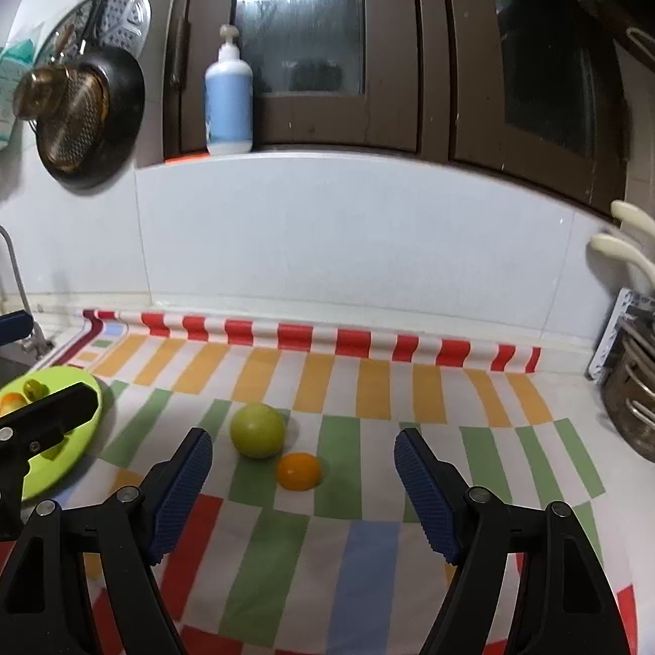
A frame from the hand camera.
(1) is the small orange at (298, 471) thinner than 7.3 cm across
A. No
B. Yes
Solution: B. Yes
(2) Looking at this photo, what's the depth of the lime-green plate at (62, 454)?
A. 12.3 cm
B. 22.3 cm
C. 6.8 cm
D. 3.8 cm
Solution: B. 22.3 cm
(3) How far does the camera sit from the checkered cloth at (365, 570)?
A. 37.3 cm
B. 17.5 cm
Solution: B. 17.5 cm
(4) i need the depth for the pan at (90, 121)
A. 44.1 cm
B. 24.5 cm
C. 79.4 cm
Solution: B. 24.5 cm
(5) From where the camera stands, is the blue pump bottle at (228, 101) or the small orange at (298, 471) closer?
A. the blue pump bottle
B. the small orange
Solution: B. the small orange
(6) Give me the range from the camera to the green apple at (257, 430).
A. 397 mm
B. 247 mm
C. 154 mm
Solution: B. 247 mm
